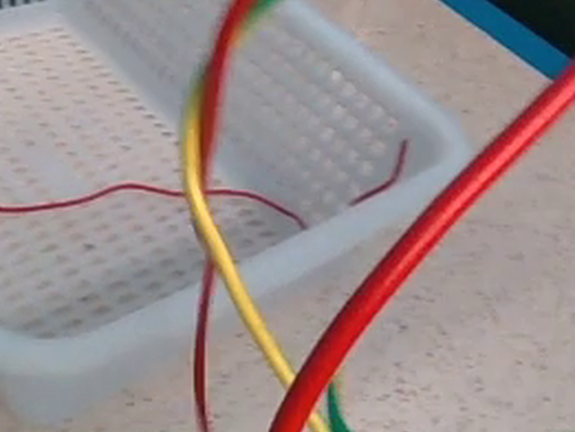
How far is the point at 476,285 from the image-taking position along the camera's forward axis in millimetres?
503

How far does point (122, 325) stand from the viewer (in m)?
0.29

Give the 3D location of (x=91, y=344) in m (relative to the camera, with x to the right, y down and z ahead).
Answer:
(-0.064, 0.042, 0.277)

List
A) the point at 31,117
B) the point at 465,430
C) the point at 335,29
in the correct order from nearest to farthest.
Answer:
the point at 465,430, the point at 335,29, the point at 31,117

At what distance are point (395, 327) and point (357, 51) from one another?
5.80 inches

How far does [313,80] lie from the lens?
18.32 inches

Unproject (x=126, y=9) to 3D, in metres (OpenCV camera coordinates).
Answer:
(-0.104, -0.132, 0.550)

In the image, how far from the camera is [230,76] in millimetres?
503

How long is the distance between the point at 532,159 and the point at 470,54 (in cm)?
13.0

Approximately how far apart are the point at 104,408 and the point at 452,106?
36.8 centimetres

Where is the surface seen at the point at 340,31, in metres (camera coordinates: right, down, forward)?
(0.028, -0.098, 0.461)

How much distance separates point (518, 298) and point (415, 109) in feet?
0.47

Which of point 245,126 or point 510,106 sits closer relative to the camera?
point 245,126

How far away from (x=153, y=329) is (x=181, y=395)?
11.7cm

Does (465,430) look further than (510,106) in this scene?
No

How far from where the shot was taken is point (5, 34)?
1.817 ft

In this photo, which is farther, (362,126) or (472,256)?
(472,256)

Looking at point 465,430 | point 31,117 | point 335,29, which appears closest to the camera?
point 465,430

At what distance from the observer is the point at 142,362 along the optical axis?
1.251 feet

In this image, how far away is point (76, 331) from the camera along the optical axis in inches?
15.69

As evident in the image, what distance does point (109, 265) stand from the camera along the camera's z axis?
433 mm

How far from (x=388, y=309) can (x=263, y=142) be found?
11.9 cm

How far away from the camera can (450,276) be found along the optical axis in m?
0.50
